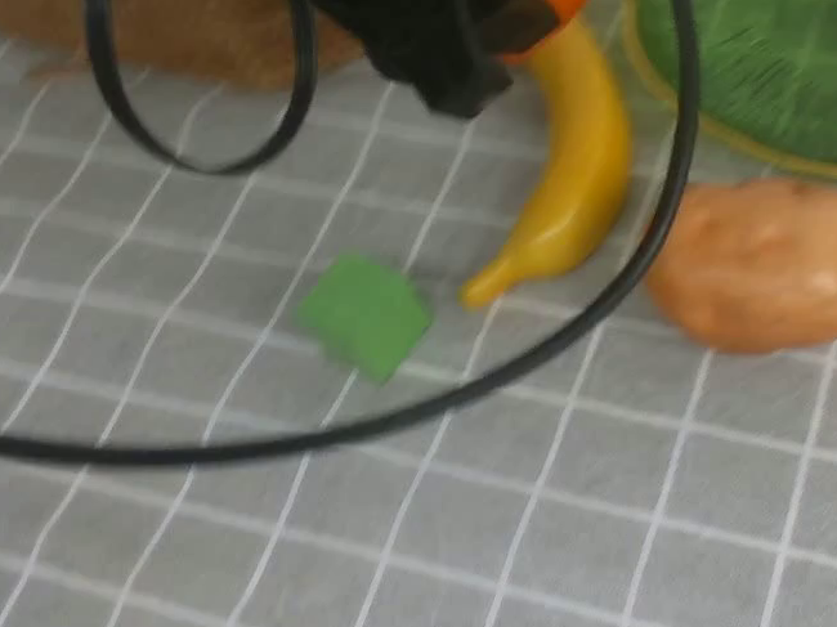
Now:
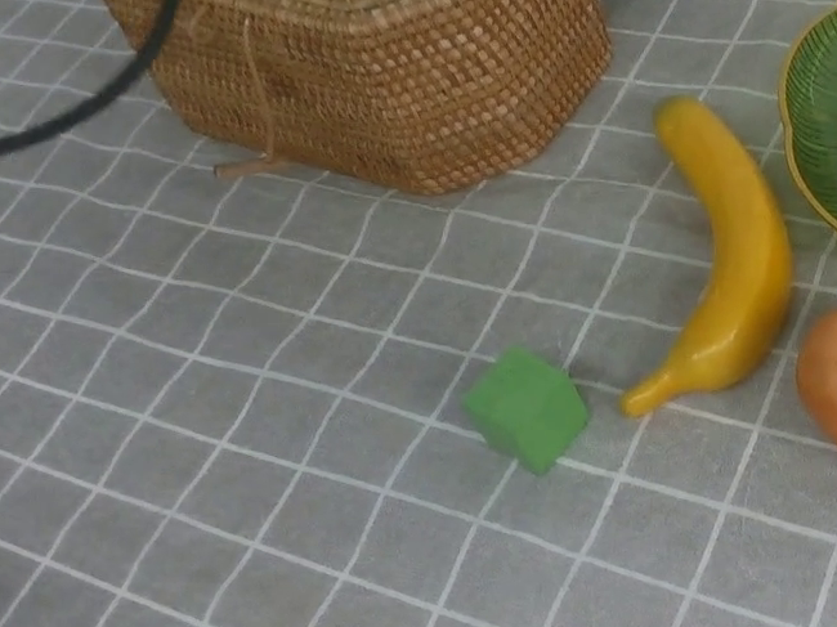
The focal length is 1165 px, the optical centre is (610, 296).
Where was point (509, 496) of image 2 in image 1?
[349, 407]
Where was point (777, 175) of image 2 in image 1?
[618, 58]
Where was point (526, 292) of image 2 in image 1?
[362, 194]
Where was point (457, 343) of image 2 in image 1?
[290, 252]
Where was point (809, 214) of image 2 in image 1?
[650, 97]
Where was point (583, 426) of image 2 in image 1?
[424, 331]
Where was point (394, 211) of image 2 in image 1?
[220, 112]
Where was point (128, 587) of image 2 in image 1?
out of view
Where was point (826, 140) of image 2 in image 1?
[662, 20]
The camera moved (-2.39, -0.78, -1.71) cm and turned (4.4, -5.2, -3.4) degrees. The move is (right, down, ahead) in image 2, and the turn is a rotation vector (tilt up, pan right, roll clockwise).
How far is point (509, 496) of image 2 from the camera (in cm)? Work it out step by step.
In image 1: (349, 407)
Lens distortion: small
Without the rotation = (349, 407) rotated by (-4.4, 5.2, 3.4) degrees = (447, 483)
Parallax in x = 447 - 509 = -62 px
Pixels from centre = 447 - 610 = -163 px
Depth = (focal length * move right - pixels from centre * move ahead) / parallax = (1165 * (-2.39) - (-163) * (-1.71)) / (-62) = (-2784.35 - 278.73) / (-62) = -3063.08 / (-62) = 49.4 cm
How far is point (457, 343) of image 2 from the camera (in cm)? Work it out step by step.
In image 1: (290, 252)
Lens distortion: small
Without the rotation = (290, 252) rotated by (-4.4, 5.2, 3.4) degrees = (402, 326)
Parallax in x = 402 - 457 = -55 px
Pixels from centre = 402 - 610 = -208 px
Depth = (focal length * move right - pixels from centre * move ahead) / parallax = (1165 * (-2.39) - (-208) * (-1.71)) / (-55) = (-2784.35 - 355.68) / (-55) = -3140.03 / (-55) = 57.1 cm
